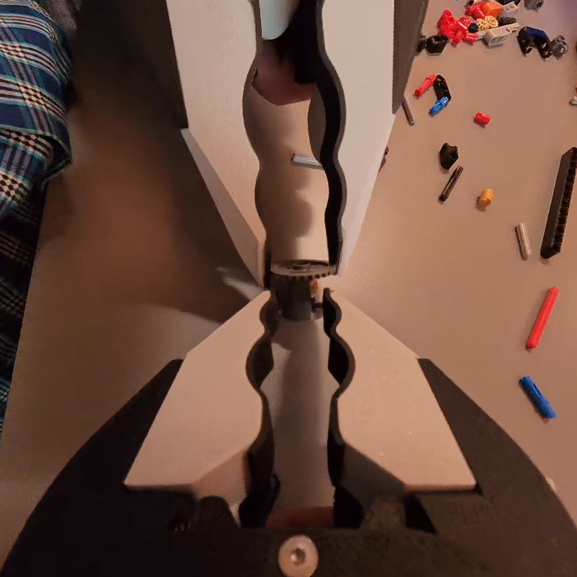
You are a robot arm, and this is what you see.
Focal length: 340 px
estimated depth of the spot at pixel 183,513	2.3 inches
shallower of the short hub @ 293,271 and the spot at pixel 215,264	the short hub @ 293,271
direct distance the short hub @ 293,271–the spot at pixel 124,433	3.5 inches
